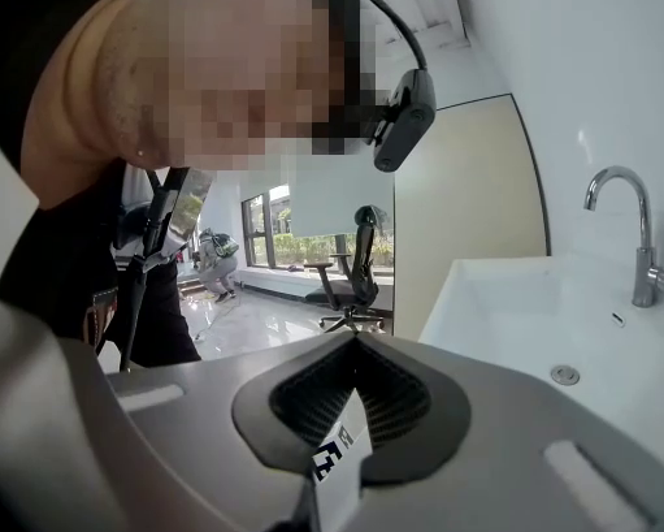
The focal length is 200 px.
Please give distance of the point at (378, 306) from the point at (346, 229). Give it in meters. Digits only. 0.98
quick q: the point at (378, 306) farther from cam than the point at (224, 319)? No
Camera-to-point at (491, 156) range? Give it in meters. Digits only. 0.78
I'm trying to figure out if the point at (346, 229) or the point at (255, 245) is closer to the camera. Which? point at (346, 229)
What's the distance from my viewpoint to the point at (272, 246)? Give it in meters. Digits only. 3.63
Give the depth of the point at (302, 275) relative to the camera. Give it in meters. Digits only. 2.84
